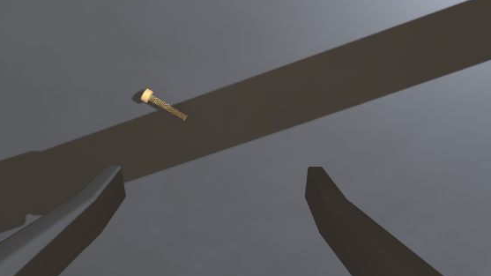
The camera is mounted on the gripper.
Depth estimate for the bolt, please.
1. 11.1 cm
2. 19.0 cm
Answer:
2. 19.0 cm
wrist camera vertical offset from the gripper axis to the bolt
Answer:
Up by 1.3 cm
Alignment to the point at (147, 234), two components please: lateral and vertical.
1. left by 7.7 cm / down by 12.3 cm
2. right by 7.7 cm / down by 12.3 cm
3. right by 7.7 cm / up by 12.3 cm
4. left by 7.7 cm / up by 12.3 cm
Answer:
1. left by 7.7 cm / down by 12.3 cm
